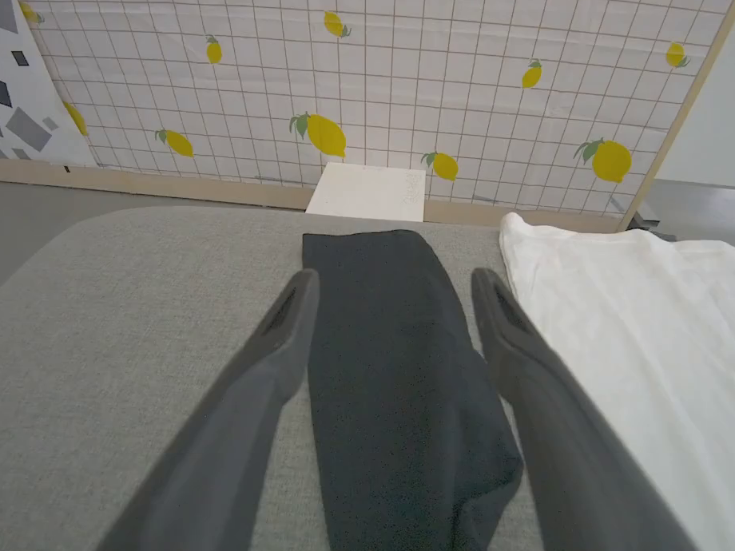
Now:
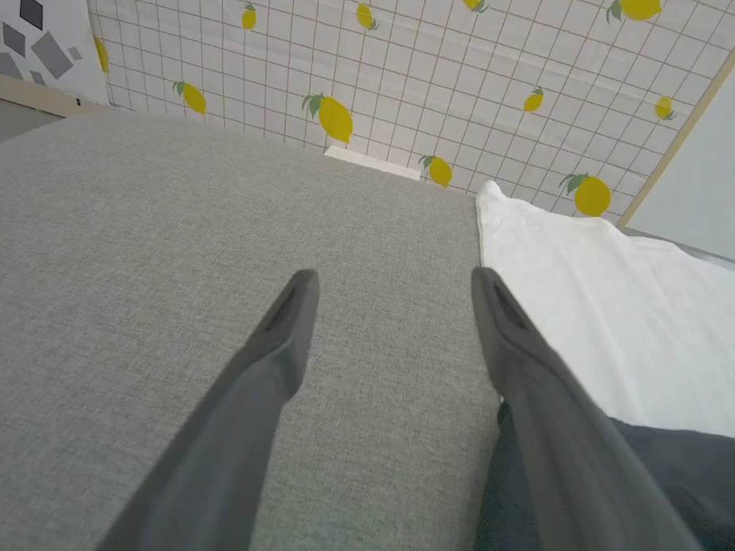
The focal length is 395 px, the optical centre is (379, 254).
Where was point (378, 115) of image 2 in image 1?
[369, 122]
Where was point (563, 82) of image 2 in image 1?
[561, 49]
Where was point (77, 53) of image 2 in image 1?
[52, 123]
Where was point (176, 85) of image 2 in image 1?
[158, 134]
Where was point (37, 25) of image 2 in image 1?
[6, 103]
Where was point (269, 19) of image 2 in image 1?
[235, 48]
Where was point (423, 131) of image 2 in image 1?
[420, 129]
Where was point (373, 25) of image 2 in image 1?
[345, 31]
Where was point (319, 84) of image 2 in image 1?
[302, 103]
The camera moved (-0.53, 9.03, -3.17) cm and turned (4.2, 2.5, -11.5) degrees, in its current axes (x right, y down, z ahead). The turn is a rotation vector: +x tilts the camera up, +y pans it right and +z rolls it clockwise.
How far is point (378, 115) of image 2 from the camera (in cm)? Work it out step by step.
Match in image 1: (369, 122)
Lens distortion: small
Without the rotation = (369, 122) rotated by (-4.2, -2.5, 11.5) degrees = (375, 152)
Shift in y = 152 - 115 = 37 px
Pixels from centre = 152 - 254 = -102 px
Depth = (focal length × move down - pixels from centre × move ahead) / shift = (395 × 9.03 - (-102) × (-3.17)) / 37 = (3566.85 - 323.34) / 37 = 3243.51 / 37 = 87.7 cm
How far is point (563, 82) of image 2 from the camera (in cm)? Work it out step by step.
Match in image 1: (561, 49)
Lens distortion: small
Without the rotation = (561, 49) rotated by (-4.2, -2.5, 11.5) degrees = (568, 124)
Shift in y = 124 - 82 = 42 px
Pixels from centre = 124 - 254 = -130 px
Depth = (focal length × move down - pixels from centre × move ahead) / shift = (395 × 9.03 - (-130) × (-3.17)) / 42 = (3566.85 - 412.1) / 42 = 3154.75 / 42 = 75.1 cm
